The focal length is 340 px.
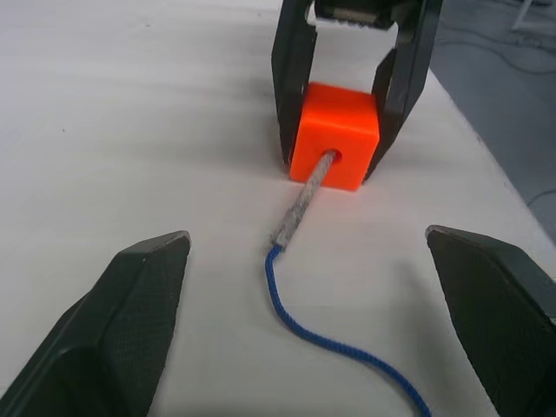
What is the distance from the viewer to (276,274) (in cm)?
10.9

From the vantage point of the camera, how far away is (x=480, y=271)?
0.073 metres

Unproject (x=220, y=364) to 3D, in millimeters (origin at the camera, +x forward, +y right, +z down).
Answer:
(89, -15, 41)

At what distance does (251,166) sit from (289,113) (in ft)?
0.097

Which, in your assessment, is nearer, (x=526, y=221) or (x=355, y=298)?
(x=355, y=298)

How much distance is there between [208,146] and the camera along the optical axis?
0.152 m

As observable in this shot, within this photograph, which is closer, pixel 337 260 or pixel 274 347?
pixel 274 347

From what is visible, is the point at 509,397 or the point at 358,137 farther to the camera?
the point at 358,137

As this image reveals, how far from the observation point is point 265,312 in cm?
10.0

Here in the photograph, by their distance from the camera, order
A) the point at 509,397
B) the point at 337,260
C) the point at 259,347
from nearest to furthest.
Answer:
the point at 509,397, the point at 259,347, the point at 337,260

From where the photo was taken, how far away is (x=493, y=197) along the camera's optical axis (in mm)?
145

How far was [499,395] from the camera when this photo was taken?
2.64 inches

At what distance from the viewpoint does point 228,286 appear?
10.5cm

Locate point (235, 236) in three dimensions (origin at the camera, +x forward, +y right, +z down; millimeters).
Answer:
(118, -14, 10)

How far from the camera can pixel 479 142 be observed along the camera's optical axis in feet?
0.574

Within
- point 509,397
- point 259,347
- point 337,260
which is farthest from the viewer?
point 337,260

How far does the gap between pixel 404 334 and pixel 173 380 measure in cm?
6.5

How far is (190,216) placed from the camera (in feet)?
0.403

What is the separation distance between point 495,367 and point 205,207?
98mm

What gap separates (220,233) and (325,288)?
0.040 metres

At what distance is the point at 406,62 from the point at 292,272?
8.3 cm

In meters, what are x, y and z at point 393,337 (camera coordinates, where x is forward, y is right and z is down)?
(0.098, 0.033, 0.037)

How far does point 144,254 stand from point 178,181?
6.8cm
